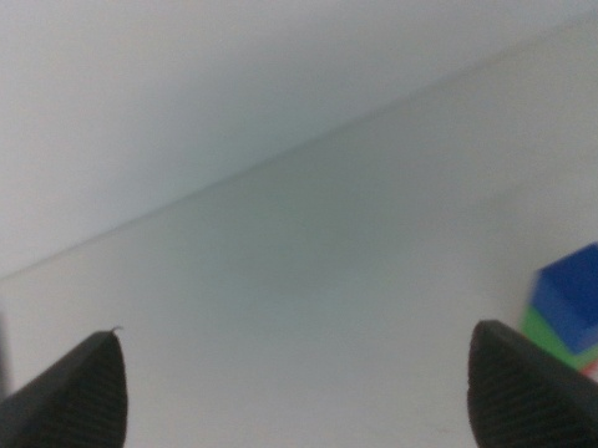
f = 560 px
<question>how far to the blue cube from the fingertips
I need it in centimetres. No need to be exact.</question>
<answer>Approximately 31 cm</answer>
